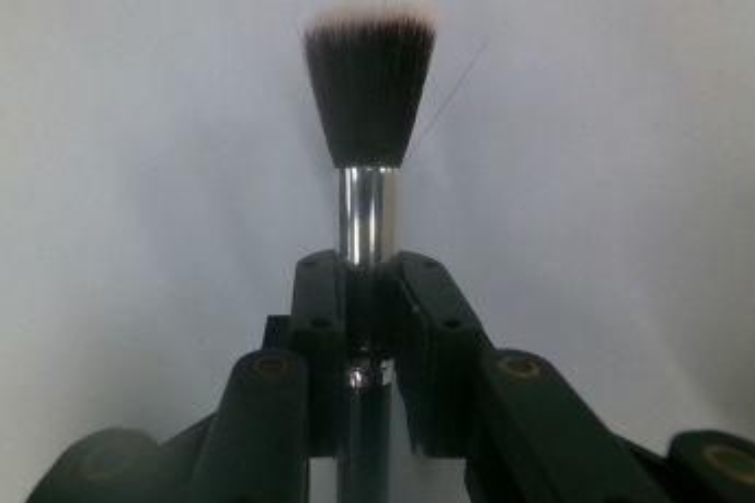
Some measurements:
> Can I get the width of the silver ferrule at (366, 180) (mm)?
11 mm
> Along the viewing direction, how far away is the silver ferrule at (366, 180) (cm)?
9.2 cm
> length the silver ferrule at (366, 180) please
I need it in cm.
2.0 cm
